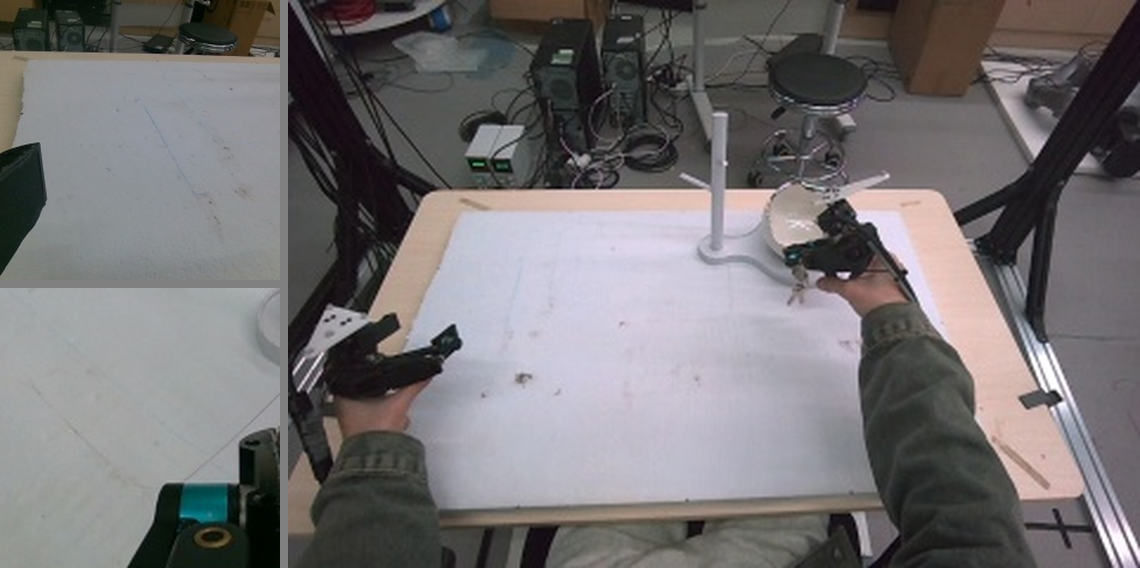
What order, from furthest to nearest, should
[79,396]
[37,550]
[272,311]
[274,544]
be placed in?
[79,396]
[272,311]
[37,550]
[274,544]

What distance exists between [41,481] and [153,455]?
2.45 inches

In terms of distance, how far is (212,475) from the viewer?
0.231 metres

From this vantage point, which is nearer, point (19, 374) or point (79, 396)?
point (79, 396)

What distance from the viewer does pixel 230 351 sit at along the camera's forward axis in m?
0.266

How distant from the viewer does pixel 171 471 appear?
0.783 ft

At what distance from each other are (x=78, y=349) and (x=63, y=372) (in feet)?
0.059

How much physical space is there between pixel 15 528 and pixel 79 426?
6.4 cm

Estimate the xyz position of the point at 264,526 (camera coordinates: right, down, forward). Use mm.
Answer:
(22, 17, 75)

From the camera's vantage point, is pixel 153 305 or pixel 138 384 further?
pixel 153 305

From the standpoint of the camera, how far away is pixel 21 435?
27.8cm

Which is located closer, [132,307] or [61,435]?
[61,435]

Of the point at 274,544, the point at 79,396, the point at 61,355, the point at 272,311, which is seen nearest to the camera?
the point at 274,544

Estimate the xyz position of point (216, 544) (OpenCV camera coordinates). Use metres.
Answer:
(0.012, 0.018, 0.067)

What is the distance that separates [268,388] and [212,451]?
5.1cm

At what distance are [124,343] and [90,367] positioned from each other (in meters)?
0.026

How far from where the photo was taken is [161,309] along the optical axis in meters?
0.299

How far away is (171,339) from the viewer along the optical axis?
0.284m

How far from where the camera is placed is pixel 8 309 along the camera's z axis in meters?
0.338

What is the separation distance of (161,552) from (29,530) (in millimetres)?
180

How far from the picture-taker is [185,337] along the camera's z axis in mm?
281

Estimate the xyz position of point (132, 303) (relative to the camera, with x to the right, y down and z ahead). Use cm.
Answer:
(-0.3, -8.3, 30.9)

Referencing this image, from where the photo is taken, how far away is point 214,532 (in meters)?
0.071
